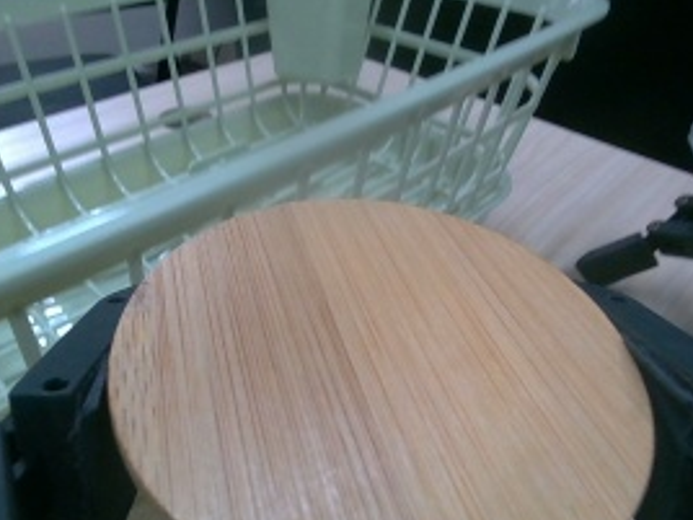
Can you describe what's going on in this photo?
A round, light wooden disc sits between the dark jaws of a gripper in the foreground. Behind it is a pale green basket with open, rack-like sides, resting on a light wood-look tabletop. The area beyond the table is mostly dark.

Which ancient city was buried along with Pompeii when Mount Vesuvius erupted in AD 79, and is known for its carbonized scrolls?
Herculaneum

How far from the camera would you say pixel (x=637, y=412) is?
7.3 centimetres

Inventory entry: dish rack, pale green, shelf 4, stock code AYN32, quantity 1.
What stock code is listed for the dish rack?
The dish rack's stock code is AYN32.

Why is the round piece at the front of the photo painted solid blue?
It isn't painted blue; it has a light tan wood-grain surface.

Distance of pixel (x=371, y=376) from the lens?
7.3 centimetres

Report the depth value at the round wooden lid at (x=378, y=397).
7.0 centimetres

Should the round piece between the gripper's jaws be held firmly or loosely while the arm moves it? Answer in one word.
Firmly

